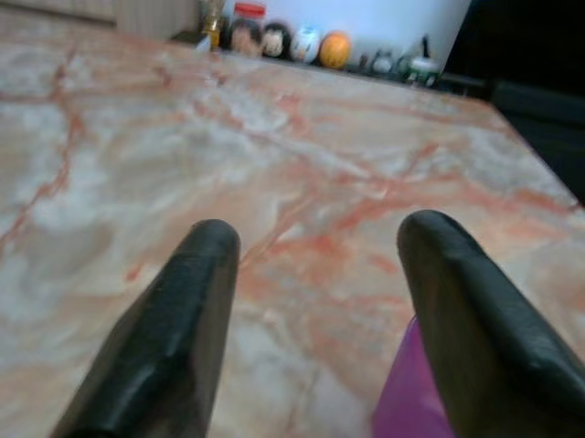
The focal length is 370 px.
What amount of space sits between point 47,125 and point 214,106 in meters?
0.20

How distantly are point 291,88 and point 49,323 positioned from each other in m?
0.51

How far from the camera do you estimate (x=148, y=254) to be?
28.2cm

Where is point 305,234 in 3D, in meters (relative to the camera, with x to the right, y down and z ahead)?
(0.010, 0.016, 0.327)

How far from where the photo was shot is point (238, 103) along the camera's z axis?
53.6 cm

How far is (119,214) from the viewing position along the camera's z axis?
12.29 inches

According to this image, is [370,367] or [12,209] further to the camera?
[12,209]

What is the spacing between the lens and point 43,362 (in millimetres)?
207

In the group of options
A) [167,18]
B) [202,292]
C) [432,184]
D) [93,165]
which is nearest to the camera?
[202,292]

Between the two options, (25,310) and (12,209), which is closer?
(25,310)

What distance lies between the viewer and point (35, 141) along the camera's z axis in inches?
15.11

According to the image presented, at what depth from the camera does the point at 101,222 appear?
0.991 feet

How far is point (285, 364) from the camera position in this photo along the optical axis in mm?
226

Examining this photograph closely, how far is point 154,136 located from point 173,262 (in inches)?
15.38

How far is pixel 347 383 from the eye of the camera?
8.74 inches

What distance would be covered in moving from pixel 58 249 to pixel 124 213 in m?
0.06

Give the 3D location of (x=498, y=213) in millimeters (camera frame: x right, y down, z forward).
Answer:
(225, -2, 401)

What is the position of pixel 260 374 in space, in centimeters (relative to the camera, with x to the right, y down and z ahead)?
(-2.0, 9.6, 21.9)

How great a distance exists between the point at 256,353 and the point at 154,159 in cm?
25.0

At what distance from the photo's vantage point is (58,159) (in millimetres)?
365

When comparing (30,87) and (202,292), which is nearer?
(202,292)

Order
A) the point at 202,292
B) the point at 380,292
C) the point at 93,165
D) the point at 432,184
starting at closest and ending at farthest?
the point at 202,292 < the point at 380,292 < the point at 93,165 < the point at 432,184

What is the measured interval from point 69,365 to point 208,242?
0.18m
